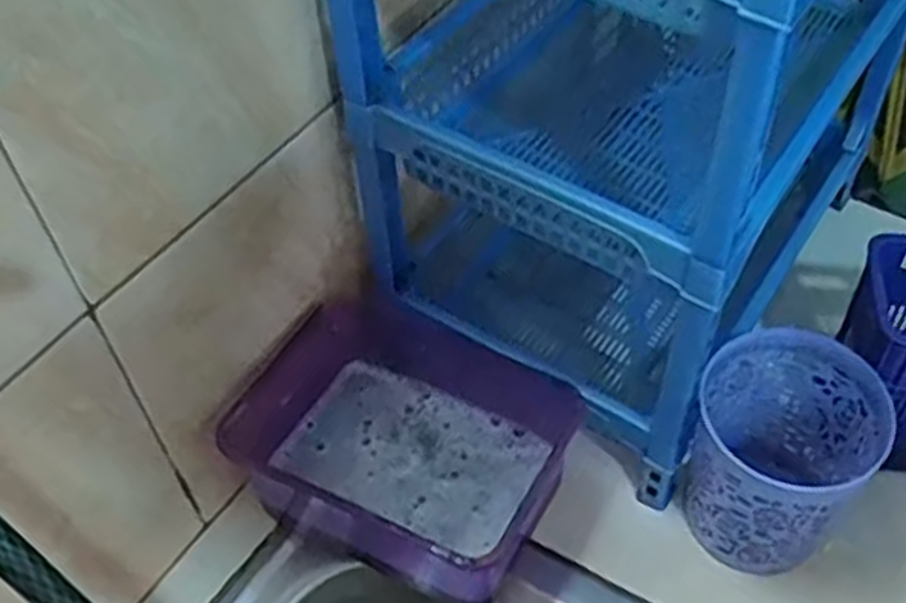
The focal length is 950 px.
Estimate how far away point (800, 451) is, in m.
0.61
